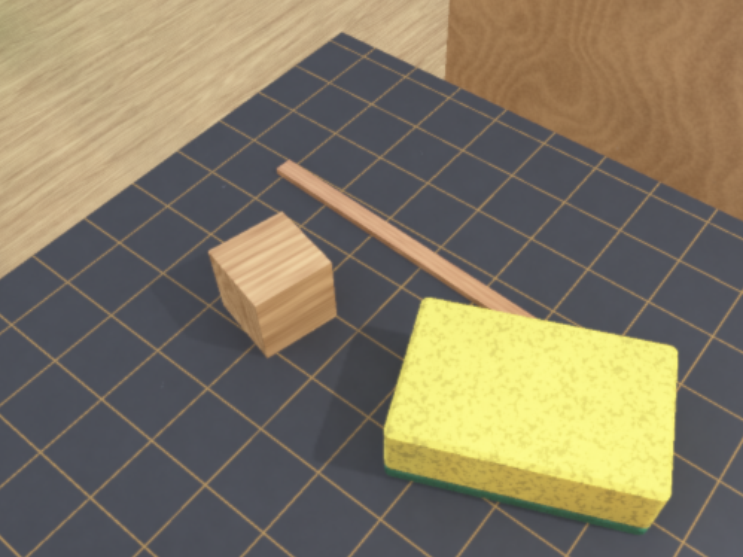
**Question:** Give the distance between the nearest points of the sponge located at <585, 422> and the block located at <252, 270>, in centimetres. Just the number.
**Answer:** 4

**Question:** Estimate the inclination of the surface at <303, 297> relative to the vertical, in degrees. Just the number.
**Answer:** 0

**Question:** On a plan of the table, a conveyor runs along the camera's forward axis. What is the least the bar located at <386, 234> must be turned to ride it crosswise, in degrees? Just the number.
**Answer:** 42

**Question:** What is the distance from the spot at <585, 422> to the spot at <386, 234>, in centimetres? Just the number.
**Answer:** 15

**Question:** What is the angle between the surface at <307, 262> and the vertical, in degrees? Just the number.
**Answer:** 90

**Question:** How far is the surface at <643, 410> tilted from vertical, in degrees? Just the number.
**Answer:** 90

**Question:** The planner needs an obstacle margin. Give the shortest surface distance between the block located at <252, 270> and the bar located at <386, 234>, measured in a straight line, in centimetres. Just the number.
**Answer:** 4

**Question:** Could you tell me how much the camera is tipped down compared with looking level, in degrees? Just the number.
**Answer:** 51

